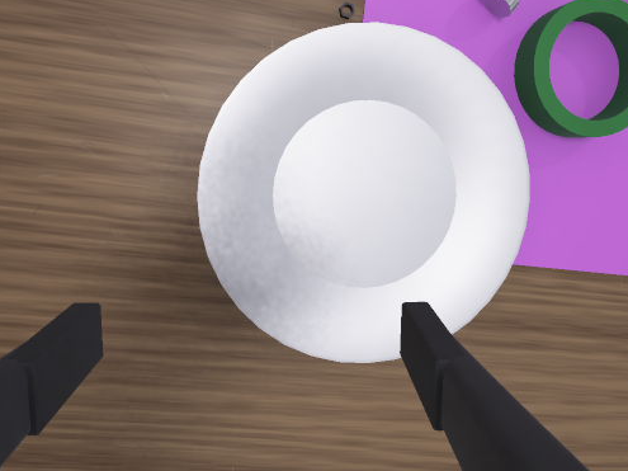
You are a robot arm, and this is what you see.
Query: How far must the jaws travel forward to reach the level of the plate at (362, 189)? Round it.
Result: 21 cm
Query: Compute the lateral displacement of the surface at (388, 213) from the center of the fingertips. Round it.
Result: 8 cm to the right
Query: After a 30 cm push forward along its pointing axis, is the end effector still shy of the nut? Reply YES or NO.
Result: NO
Query: Find the left/right offset of the nut relative to the tips of the gripper. Round it.
Result: 5 cm to the right
Query: State the lateral offset of the plate with respect to the gripper tips. Round it.
Result: 6 cm to the right
